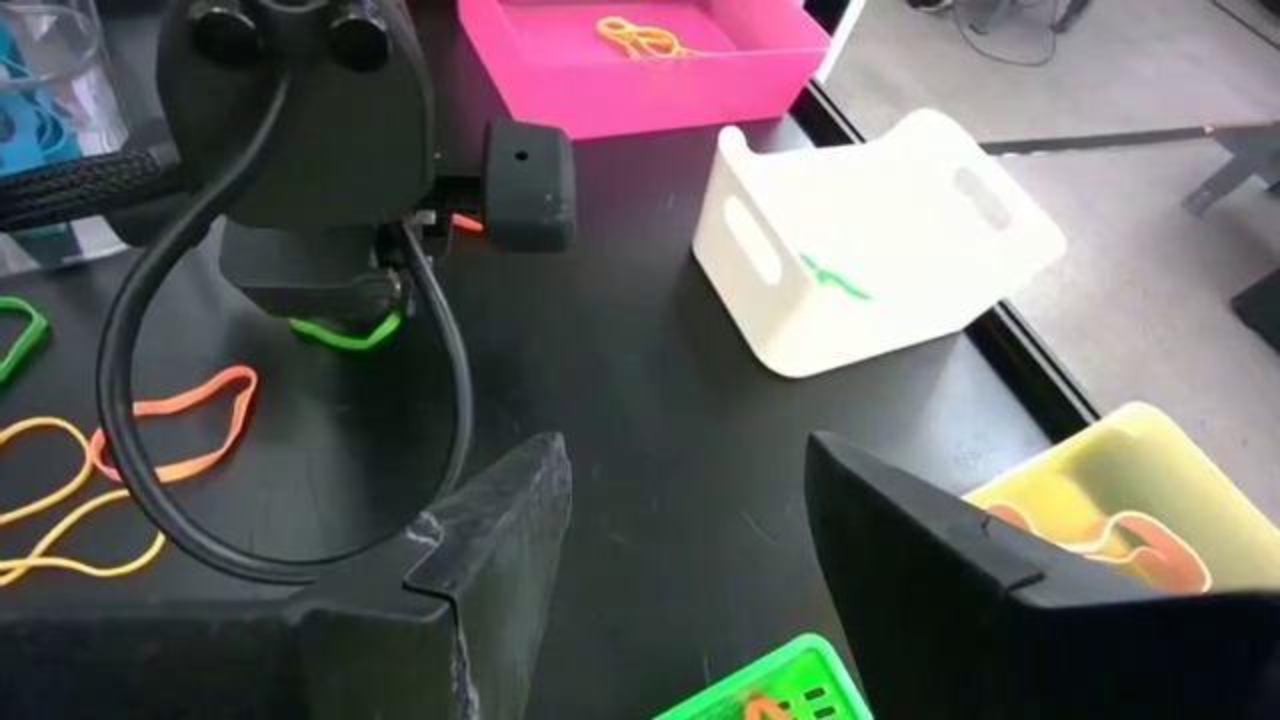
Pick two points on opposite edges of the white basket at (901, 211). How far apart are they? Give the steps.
Actual size ≈ 21.3 cm
Edge pixels: (704, 271), (1011, 179)
Apparent size = √((1011 − 704)² + (271 − 179)²) = 320 px
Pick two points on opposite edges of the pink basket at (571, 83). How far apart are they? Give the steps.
Actual size ≈ 24.6 cm
Edge pixels: (489, 69), (815, 69)
Apparent size = 815 − 489 = 326 px
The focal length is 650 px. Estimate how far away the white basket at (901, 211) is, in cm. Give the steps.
Distance = focal length × actual size / apparent size = 650 × 21.3 / 320 = 43.3 cm
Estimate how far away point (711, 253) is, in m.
0.403
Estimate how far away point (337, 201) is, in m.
0.172
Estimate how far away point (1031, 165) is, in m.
2.304
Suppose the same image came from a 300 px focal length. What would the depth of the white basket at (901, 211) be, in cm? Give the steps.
Distance = focal length × actual size / apparent size = 300 × 21.3 / 320 = 20.0 cm
